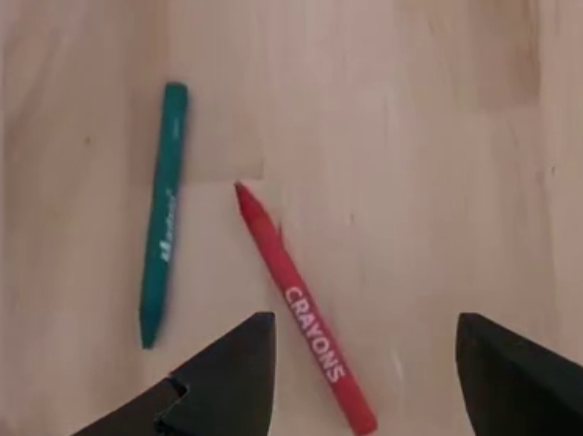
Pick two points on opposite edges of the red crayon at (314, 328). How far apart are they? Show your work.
Actual size ~ 8.9 cm
Edge pixels: (239, 183), (368, 433)
Apparent size = sqrt((368 - 239)**2 + (433 - 183)**2) = 281 px
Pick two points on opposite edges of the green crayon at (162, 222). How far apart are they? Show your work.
Actual size ~ 8.8 cm
Edge pixels: (148, 348), (179, 82)
Apparent size = sqrt((179 - 148)**2 + (348 - 82)**2) = 268 px
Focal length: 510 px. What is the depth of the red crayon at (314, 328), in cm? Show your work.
Depth = focal length * actual size / apparent size = 510 * 8.9 / 281 = 16.2 cm
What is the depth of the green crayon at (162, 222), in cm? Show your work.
Depth = focal length * actual size / apparent size = 510 * 8.8 / 268 = 16.7 cm
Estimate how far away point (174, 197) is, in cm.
16.8
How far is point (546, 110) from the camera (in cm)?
16.5
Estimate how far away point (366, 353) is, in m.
0.160
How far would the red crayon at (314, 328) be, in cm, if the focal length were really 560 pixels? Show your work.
Depth = focal length * actual size / apparent size = 560 * 8.9 / 281 = 17.7 cm
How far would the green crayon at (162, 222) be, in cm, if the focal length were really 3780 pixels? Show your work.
Depth = focal length * actual size / apparent size = 3780 * 8.8 / 268 = 124.1 cm
